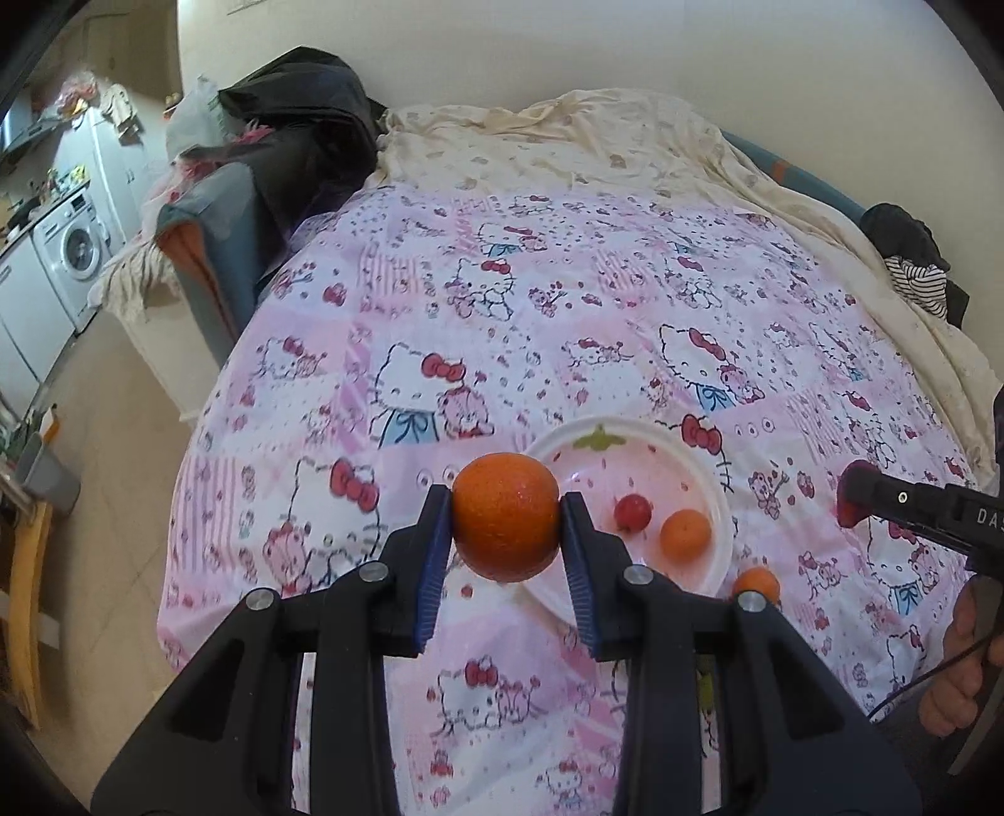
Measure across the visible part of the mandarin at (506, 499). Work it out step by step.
Real size ≈ 4.1 cm
Endpoints: (506, 452), (506, 582)
Size in the image = 582 − 452 = 130 px
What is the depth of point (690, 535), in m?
0.267
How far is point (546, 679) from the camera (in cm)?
21.3
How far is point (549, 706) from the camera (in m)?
0.201
